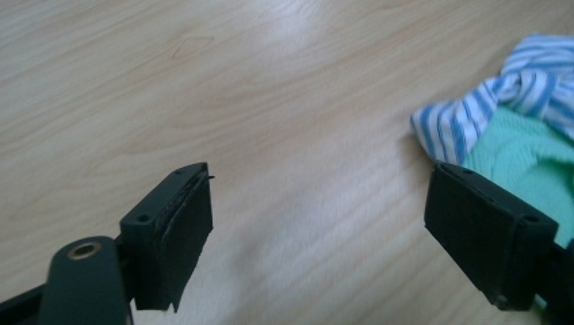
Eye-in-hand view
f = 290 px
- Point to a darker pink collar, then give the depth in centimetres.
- The camera can't see the darker pink collar from here.
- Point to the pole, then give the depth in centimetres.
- I can't tell, because I don't see any pole.
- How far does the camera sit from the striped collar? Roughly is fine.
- 16 cm from the camera.
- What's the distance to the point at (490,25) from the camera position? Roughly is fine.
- 20 cm or so.
